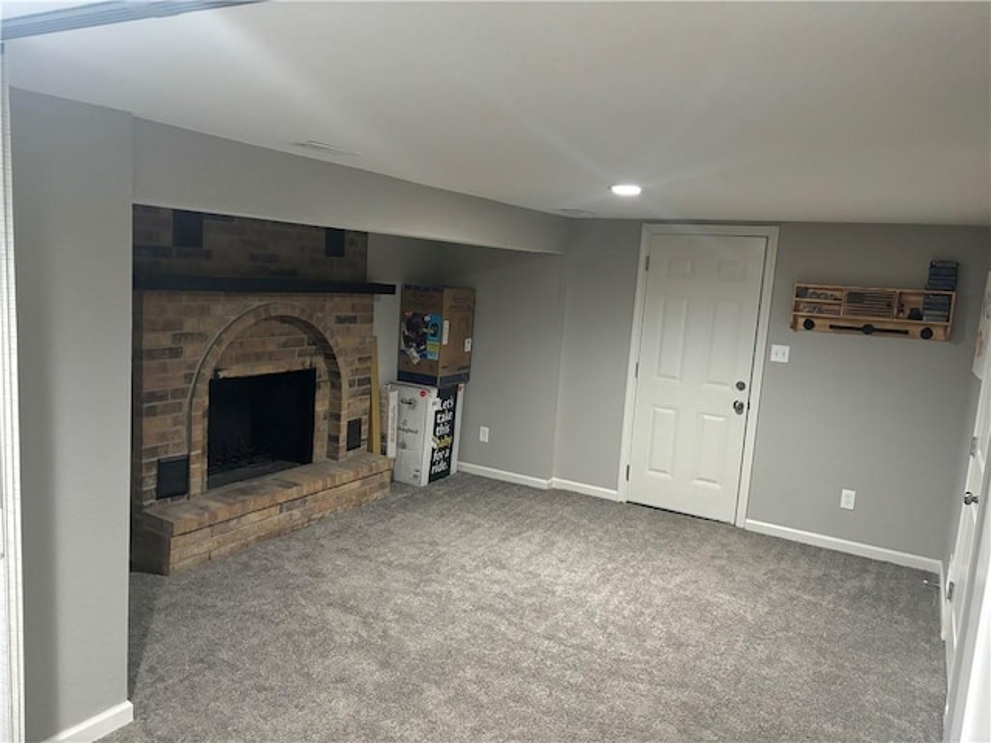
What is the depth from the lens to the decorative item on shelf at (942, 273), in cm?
407.4
